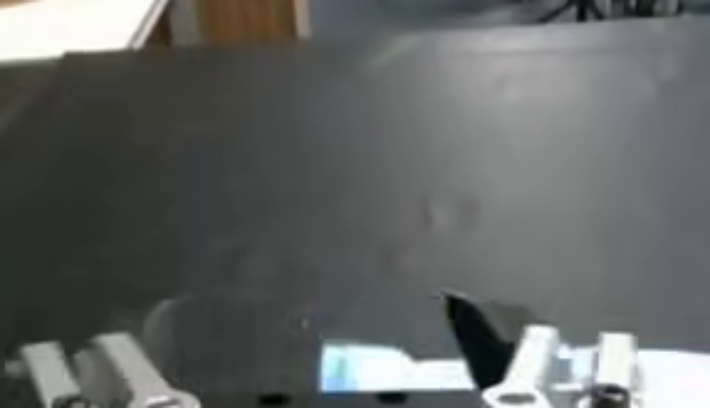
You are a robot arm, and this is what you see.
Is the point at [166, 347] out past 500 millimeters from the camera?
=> No
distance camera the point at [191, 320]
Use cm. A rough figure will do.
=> 30 centimeters
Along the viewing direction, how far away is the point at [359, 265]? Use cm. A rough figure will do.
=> 33 centimeters
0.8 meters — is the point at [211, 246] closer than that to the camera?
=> Yes
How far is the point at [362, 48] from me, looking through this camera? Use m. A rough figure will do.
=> 0.53 meters
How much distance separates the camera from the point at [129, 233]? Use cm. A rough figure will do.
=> 35 centimeters
